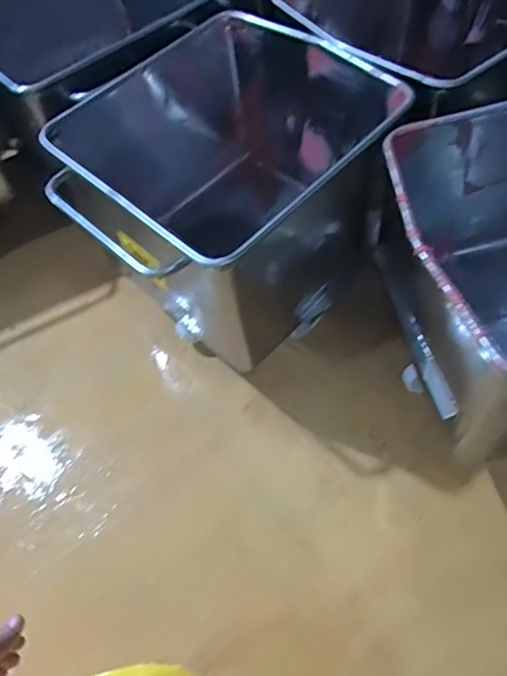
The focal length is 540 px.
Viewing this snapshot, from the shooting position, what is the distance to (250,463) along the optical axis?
1.58m

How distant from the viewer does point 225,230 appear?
198.7cm

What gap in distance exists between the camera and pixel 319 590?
1411 mm

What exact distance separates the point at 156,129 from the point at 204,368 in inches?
29.79

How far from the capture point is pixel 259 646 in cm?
136.0

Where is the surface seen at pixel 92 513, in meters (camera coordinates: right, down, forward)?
(-0.452, 0.494, 1.527)

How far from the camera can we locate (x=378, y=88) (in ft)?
4.77

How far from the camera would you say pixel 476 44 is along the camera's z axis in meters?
1.81

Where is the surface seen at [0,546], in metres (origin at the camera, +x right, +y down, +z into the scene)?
(-0.713, 0.586, 1.530)

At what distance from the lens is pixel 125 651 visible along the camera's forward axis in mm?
1345

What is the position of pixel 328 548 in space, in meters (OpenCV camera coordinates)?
(0.199, 0.561, 1.449)

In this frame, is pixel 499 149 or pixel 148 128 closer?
pixel 499 149

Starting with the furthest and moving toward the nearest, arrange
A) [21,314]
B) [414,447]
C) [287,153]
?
1. [21,314]
2. [287,153]
3. [414,447]

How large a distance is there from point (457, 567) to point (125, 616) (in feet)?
2.82

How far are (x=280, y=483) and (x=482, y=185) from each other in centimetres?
98.5

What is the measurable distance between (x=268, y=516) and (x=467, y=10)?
1721 mm

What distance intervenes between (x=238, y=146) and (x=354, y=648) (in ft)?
4.98

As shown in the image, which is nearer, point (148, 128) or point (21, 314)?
point (148, 128)

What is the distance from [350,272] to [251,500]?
70.3cm

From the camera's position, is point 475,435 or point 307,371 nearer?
point 475,435

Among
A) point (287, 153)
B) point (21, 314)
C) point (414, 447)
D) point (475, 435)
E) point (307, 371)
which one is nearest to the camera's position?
point (475, 435)

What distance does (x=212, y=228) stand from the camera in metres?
1.96

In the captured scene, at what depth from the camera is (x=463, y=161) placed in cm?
137.6
